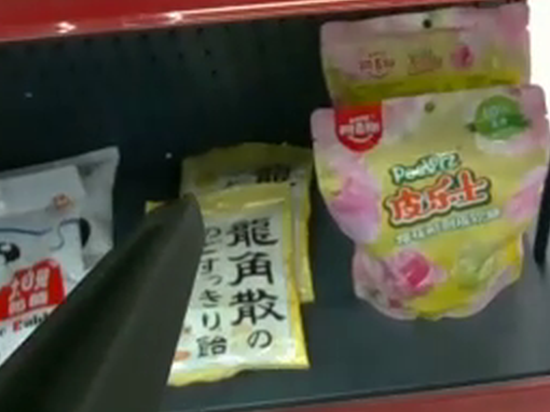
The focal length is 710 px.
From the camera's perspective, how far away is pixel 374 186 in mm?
509

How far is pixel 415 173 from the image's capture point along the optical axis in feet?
1.649

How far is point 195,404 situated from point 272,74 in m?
0.305

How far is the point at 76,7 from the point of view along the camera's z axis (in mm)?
262

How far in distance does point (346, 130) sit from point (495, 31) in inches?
6.40

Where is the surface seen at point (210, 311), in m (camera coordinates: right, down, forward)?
(-0.052, 0.089, 0.608)

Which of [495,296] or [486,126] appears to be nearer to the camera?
[486,126]

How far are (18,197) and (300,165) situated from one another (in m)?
0.255

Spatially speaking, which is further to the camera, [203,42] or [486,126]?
[203,42]

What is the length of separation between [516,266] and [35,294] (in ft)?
1.335

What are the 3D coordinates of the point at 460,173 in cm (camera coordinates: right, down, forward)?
(13.4, -2.4, 49.9)

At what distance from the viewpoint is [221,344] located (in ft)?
1.937

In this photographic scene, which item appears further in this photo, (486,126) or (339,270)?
(339,270)

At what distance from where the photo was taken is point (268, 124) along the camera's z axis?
725 millimetres

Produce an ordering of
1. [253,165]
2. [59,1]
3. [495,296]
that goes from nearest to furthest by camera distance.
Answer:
[59,1] → [495,296] → [253,165]

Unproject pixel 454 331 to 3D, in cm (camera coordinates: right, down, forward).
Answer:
(15.1, 10.6, 57.9)

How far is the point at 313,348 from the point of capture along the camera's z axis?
0.592 metres

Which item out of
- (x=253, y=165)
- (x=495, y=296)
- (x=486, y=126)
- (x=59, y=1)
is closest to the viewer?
(x=59, y=1)

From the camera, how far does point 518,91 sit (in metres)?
0.490

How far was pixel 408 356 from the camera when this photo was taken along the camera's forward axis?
571mm

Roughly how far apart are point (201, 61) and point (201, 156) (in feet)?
0.352

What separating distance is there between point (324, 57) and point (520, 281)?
260 mm

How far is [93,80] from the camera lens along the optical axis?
69.2cm
